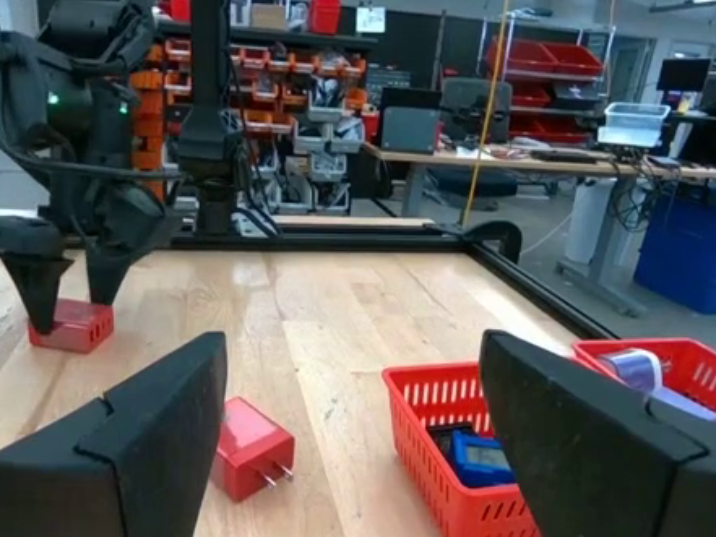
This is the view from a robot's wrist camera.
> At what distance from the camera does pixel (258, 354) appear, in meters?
0.465m
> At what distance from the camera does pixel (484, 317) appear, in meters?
0.596m
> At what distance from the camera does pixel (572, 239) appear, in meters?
3.245m
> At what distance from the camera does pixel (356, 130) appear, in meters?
2.300m
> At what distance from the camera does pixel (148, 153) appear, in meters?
2.428m
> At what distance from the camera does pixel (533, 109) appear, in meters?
3.637m
